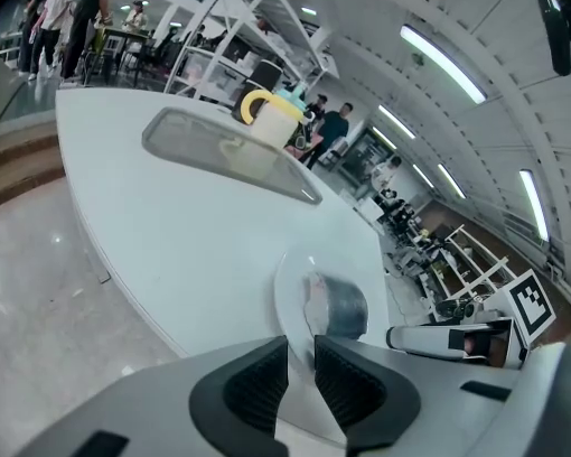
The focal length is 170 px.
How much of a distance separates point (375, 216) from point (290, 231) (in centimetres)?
261.8

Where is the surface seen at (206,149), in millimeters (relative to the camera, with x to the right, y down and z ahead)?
(-133, -134, 267)

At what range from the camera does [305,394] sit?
0.088m

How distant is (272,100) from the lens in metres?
0.432

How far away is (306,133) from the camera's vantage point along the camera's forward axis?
5.811ft

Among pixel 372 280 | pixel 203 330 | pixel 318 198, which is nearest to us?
pixel 203 330

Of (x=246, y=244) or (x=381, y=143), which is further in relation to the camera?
(x=381, y=143)

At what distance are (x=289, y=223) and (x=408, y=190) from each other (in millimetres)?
6045

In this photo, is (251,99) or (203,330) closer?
(203,330)

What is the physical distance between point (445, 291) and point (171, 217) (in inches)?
170.33

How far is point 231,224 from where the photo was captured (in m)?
0.185

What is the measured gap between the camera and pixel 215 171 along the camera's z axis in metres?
0.239

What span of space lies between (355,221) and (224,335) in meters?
0.481

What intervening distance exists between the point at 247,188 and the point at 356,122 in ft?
19.999

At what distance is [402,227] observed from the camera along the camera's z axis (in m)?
4.657

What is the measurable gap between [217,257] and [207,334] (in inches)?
2.65

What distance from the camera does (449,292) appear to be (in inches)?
93.33

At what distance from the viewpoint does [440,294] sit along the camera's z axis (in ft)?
8.540

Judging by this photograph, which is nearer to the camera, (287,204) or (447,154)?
(287,204)

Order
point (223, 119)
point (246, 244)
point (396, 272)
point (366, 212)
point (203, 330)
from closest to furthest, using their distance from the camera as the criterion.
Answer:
point (203, 330) < point (246, 244) < point (223, 119) < point (366, 212) < point (396, 272)

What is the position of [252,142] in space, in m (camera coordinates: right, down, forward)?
(-0.090, -0.230, 0.436)

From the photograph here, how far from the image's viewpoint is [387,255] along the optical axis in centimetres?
322.7

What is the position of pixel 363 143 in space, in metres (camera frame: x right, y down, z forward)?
(2.354, -2.712, 4.756)
